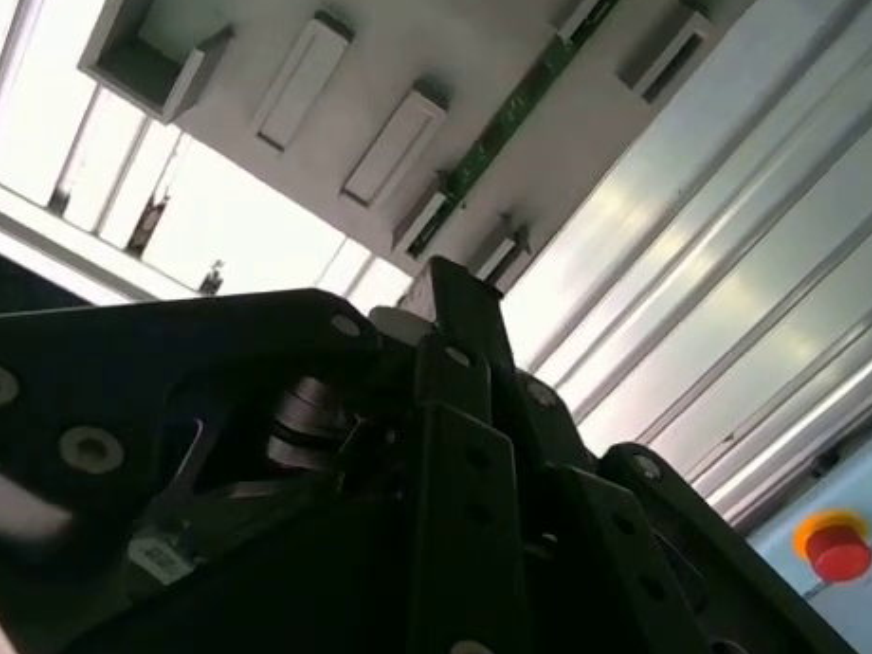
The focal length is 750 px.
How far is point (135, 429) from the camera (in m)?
0.080
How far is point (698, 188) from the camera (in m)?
0.333
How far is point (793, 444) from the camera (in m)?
0.405
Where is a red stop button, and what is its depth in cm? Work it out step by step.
Location: (836, 550)
Edges: (839, 526), (839, 582)
Size in pixels = 582 − 526 = 56 px
Actual size ≈ 2.9 cm
Distance from the camera = focal length × actual size / size in pixels = 750 × 2.9 / 56 = 38.8 cm
